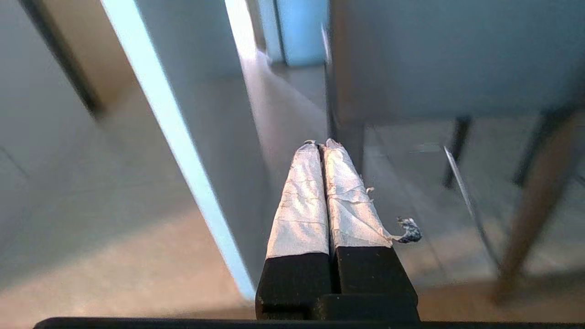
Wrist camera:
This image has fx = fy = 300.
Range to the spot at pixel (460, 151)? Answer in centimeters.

Somewhere near 92.9 centimeters.

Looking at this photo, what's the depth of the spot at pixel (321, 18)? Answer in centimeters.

Around 192.1 centimeters.

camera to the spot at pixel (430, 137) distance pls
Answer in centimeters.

127.2 centimeters.

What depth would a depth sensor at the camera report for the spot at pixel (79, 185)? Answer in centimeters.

Around 135.4 centimeters.

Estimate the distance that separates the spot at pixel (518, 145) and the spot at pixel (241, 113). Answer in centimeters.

My estimate is 106.9 centimeters.

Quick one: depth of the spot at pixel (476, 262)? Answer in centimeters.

About 81.0 centimeters from the camera.

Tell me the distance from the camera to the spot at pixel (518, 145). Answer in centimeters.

116.0 centimeters, roughly.

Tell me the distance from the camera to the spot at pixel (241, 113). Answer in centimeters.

Roughly 89.8 centimeters.

